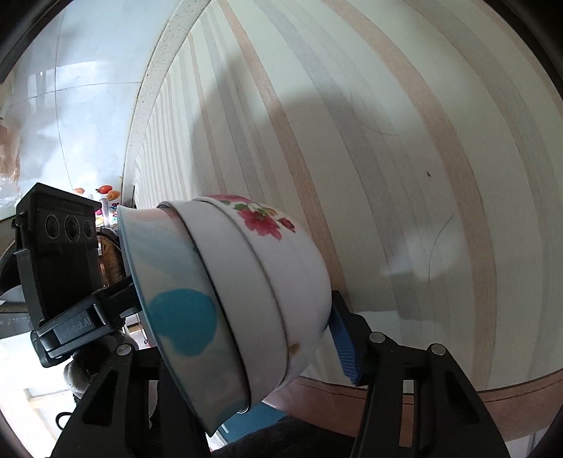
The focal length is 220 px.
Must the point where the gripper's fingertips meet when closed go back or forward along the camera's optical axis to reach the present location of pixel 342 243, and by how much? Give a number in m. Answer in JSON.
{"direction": "back", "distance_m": 0.028}

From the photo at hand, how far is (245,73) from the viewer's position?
12.1 cm

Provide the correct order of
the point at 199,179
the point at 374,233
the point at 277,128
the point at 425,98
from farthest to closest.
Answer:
the point at 199,179, the point at 277,128, the point at 374,233, the point at 425,98

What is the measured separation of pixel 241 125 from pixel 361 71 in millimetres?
90

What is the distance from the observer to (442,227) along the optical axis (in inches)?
2.58

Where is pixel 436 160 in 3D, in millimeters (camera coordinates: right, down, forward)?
(59, -29, 62)

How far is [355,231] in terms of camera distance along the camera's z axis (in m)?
0.095

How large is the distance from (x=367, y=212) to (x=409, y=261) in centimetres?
2.8

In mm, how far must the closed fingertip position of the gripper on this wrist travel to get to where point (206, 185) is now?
122

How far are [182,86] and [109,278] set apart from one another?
0.599 m

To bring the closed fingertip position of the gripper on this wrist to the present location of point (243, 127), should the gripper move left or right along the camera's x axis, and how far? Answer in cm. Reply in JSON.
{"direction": "left", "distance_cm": 2.5}

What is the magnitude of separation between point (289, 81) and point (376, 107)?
5.5cm

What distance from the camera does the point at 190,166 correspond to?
20.5 centimetres

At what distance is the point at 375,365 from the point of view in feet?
0.203

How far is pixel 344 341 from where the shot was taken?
81mm

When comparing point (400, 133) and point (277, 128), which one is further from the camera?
point (277, 128)

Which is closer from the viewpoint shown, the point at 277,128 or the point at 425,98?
the point at 425,98

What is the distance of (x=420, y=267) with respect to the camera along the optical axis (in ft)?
0.246

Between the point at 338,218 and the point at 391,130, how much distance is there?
0.047 m

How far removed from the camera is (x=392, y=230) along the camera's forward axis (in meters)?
0.081

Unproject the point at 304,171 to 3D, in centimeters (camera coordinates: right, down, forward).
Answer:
(1.3, -3.5, 10.8)

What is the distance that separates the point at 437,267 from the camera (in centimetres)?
6.9

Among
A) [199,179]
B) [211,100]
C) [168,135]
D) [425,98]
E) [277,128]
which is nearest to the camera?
[425,98]

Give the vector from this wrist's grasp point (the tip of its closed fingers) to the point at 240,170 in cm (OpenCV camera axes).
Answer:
(-2.8, -8.4, 1.6)

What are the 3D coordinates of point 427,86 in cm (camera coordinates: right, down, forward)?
(5.8, -5.9, 5.4)

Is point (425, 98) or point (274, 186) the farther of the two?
point (274, 186)

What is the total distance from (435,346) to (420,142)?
0.080m
